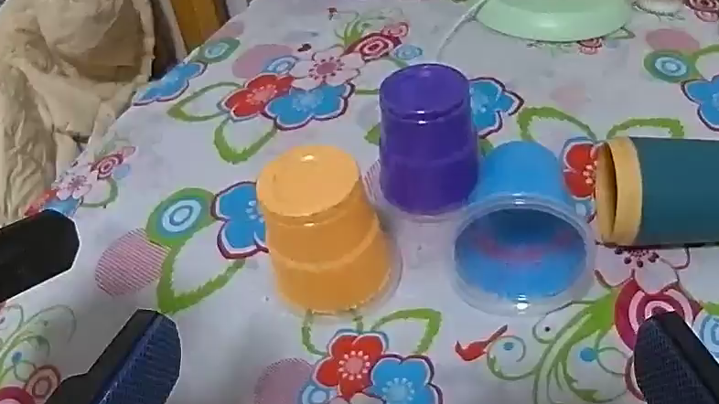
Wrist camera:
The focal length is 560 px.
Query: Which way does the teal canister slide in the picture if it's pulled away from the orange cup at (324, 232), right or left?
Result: Right
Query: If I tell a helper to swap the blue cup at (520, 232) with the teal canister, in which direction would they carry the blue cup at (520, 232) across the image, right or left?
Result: Right
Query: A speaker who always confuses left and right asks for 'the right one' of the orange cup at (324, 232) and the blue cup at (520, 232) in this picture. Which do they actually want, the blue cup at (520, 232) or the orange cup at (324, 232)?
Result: The orange cup
